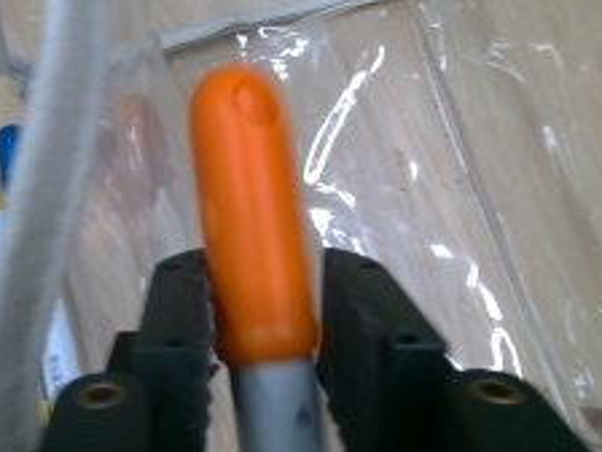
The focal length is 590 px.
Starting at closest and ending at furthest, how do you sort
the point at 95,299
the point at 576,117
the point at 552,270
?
1. the point at 95,299
2. the point at 552,270
3. the point at 576,117

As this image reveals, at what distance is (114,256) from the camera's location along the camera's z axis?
0.248 metres

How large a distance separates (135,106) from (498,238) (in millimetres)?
183

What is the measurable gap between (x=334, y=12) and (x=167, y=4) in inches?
3.24

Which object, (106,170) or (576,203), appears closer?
(106,170)

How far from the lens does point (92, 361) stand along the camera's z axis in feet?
0.775

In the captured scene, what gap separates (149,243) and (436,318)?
13.6 centimetres

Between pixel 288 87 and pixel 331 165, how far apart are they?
0.141 ft

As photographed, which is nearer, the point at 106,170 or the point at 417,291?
the point at 106,170

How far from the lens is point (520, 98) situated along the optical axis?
1.038 ft

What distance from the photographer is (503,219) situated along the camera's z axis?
29.9 centimetres

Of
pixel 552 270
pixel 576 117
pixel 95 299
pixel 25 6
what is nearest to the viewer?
pixel 95 299

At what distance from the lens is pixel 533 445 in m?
0.065

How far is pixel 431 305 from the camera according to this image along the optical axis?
279 mm

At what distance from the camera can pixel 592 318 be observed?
29.9 cm

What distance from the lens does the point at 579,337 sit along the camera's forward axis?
29.5cm

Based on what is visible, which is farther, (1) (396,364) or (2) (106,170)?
(2) (106,170)

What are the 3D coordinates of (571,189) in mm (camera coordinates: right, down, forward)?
(131, -17, 312)

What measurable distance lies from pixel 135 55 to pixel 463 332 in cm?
19.9

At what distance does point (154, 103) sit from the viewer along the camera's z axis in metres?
0.268

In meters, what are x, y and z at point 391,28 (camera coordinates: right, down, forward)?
(0.043, -0.099, 0.307)

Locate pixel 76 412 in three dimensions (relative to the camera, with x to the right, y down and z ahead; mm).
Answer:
(-25, 21, 62)

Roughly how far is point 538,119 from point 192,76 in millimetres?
175
